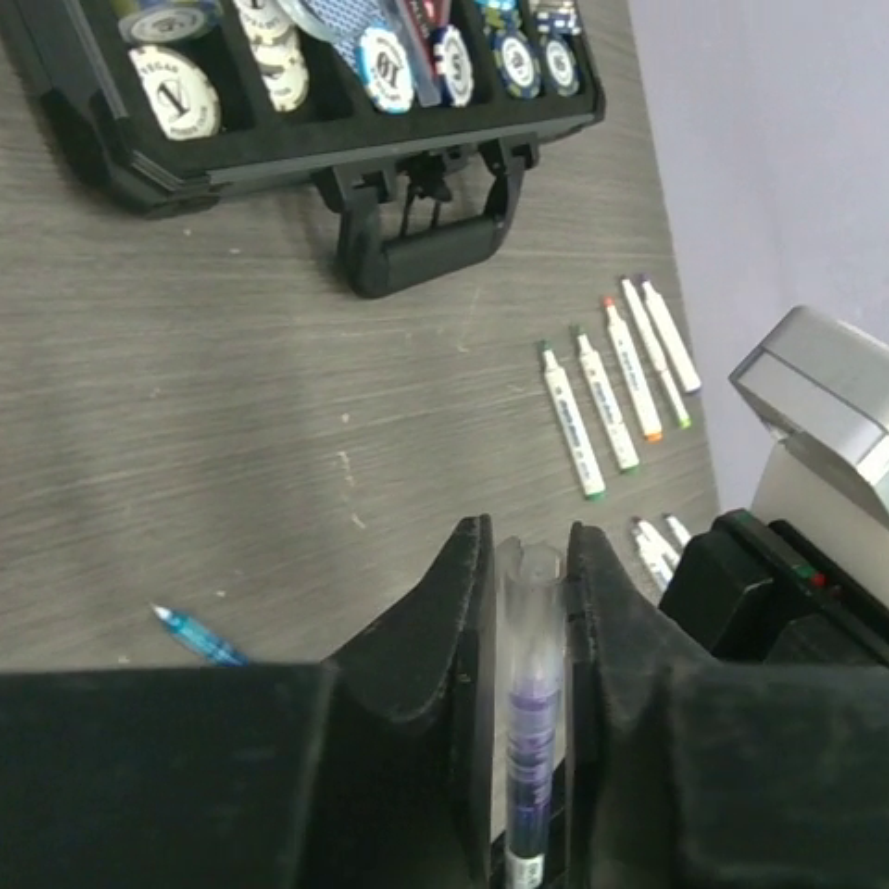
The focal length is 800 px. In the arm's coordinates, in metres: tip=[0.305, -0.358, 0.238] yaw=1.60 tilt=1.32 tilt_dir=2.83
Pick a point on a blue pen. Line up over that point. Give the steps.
Blue pen: pixel (189, 630)
Going straight down, the gripper lands at: (43, 604)
Gap right in the image: about 0.052 m
Gap up in the image: about -0.007 m
Image right, in the arm's axes = (cos(yaw), sin(yaw)) = (cos(1.60), sin(1.60)) = (-0.029, 1.000)
Image up, in the arm's axes = (-sin(yaw), cos(yaw)) = (-1.000, -0.029)
Move = gap right * image right + gap up * image up = 0.052 * (-0.029, 1.000) + (-0.007) * (-1.000, -0.029) = (0.005, 0.052) m
Goal = tip + move = (0.305, -0.358) + (0.005, 0.052) = (0.310, -0.306) m
Length of the move = sqrt(0.005^2 + 0.052^2) = 0.052 m
Lined up before the move (within 0.02 m)? 0.052 >= 0.02, so no
